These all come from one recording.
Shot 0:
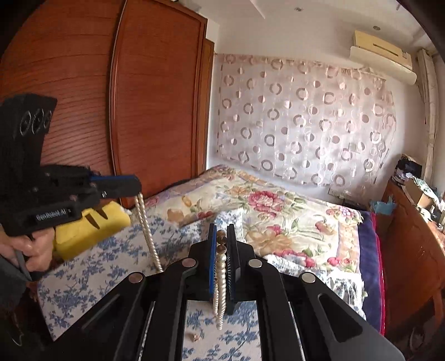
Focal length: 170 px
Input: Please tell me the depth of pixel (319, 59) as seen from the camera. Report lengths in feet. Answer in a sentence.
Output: I'd estimate 4.2 feet.
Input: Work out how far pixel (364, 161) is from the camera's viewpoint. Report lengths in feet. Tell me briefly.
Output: Looks like 4.6 feet.
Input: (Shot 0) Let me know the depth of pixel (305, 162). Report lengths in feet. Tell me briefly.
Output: Roughly 6.1 feet.
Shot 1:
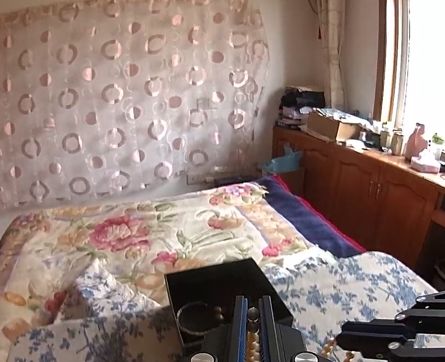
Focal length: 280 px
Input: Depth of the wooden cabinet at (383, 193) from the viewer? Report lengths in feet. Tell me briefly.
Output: Maybe 4.6 feet.
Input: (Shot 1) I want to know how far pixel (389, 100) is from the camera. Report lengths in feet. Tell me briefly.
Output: 5.9 feet from the camera.
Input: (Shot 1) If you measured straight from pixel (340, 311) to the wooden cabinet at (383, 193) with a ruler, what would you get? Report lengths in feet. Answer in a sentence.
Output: That's roughly 4.2 feet.
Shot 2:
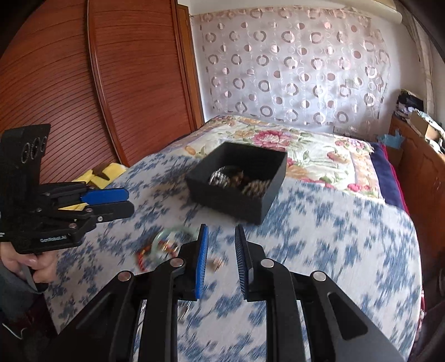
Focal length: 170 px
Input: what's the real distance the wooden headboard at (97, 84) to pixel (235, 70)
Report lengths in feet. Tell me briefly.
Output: Somewhere around 5.5 feet.
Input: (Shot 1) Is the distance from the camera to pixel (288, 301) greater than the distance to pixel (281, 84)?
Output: Nope.
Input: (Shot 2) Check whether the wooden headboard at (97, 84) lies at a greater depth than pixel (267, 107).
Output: Nope.
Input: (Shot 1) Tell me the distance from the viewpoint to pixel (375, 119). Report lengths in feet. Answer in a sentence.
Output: It's roughly 6.1 feet from the lens.
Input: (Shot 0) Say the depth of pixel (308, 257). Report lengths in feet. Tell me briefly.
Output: Close to 2.3 feet.
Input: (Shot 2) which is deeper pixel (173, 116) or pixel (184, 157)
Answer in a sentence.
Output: That would be pixel (173, 116).
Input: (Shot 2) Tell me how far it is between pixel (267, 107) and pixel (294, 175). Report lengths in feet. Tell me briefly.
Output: ~4.8 feet
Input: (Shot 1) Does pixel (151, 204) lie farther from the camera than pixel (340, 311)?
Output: Yep.
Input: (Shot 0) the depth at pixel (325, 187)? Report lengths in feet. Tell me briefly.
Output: Somewhere near 5.9 feet.
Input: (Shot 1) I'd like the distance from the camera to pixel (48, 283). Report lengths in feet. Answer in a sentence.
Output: I'd say 2.6 feet.
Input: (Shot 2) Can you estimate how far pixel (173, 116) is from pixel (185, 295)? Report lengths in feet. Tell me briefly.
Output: Roughly 4.3 feet.
